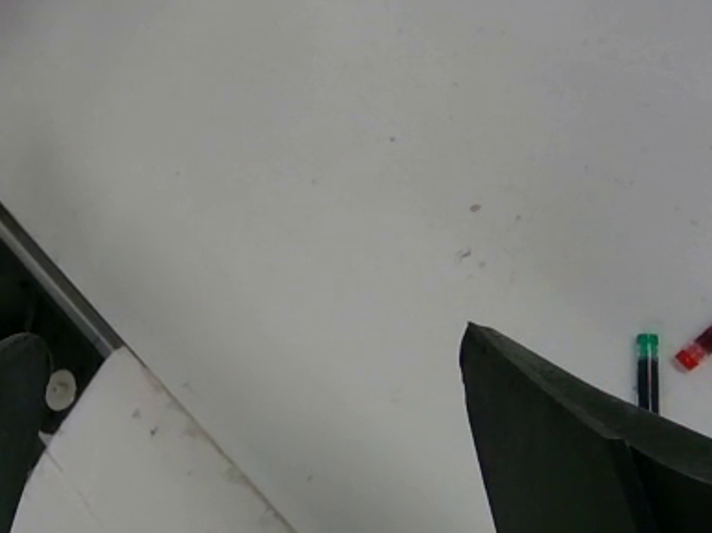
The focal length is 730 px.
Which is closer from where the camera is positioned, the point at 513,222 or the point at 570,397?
the point at 570,397

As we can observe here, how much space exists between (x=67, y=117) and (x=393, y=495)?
40.2 cm

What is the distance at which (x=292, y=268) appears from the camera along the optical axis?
45.5 cm

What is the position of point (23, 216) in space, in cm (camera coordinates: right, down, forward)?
(-27.4, -4.1, 57.4)

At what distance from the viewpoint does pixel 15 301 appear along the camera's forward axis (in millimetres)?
517

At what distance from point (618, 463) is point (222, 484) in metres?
0.386

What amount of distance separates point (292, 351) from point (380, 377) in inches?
2.35

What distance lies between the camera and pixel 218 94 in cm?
51.4

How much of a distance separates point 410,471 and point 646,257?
6.36 inches

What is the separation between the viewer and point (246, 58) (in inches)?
20.12

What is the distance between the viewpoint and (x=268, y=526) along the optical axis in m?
0.419

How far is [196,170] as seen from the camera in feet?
1.660

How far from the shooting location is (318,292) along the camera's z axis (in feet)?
1.453

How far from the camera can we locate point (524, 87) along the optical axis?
1.375ft

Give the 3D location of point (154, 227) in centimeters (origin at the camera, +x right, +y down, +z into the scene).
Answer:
(-14.5, -2.8, 51.0)

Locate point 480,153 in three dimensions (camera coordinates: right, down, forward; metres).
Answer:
(0.069, -0.064, 0.421)

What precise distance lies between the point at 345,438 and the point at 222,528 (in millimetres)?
96

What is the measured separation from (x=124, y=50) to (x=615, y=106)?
1.233 ft

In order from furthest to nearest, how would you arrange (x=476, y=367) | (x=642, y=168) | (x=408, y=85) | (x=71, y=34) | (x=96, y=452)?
(x=71, y=34)
(x=96, y=452)
(x=408, y=85)
(x=642, y=168)
(x=476, y=367)

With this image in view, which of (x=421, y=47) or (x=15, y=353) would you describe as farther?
(x=421, y=47)

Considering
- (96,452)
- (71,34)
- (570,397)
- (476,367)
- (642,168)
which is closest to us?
(570,397)

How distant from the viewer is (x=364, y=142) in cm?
45.4

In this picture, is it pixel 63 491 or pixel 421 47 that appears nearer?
pixel 421 47
